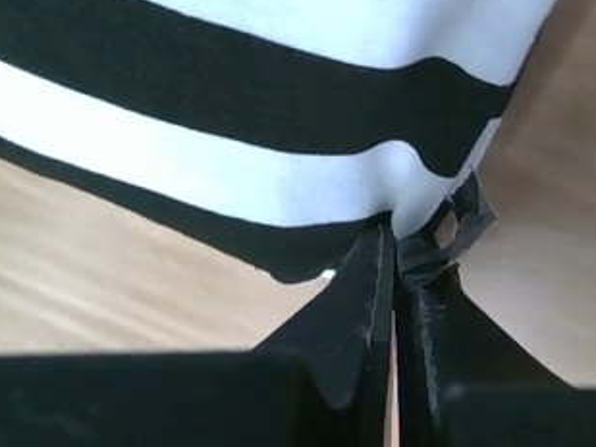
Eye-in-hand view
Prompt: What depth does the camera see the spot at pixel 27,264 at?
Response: The spot at pixel 27,264 appears at a camera distance of 218 millimeters.

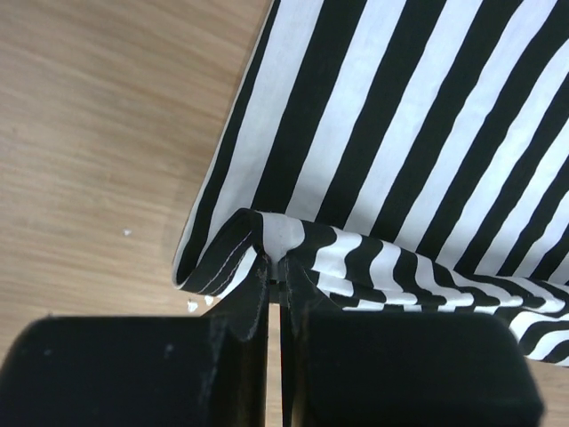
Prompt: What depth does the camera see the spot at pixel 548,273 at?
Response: The spot at pixel 548,273 appears at a camera distance of 267 millimeters.

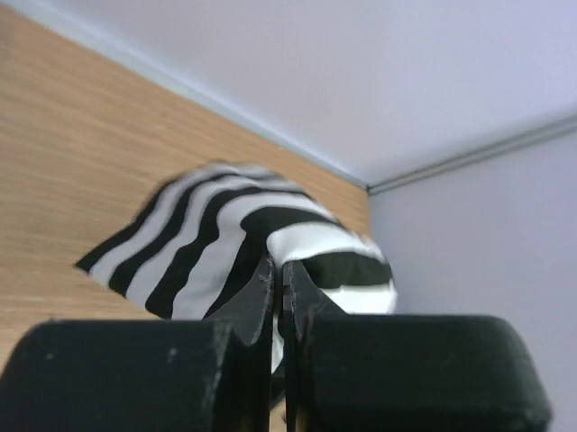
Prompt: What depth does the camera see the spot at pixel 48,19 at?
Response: The spot at pixel 48,19 appears at a camera distance of 463 millimeters.

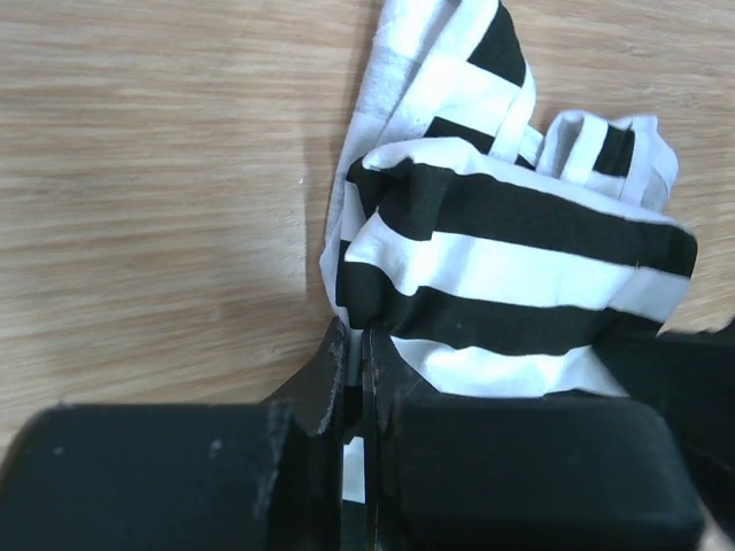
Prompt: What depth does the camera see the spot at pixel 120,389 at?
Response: The spot at pixel 120,389 appears at a camera distance of 126 millimeters.

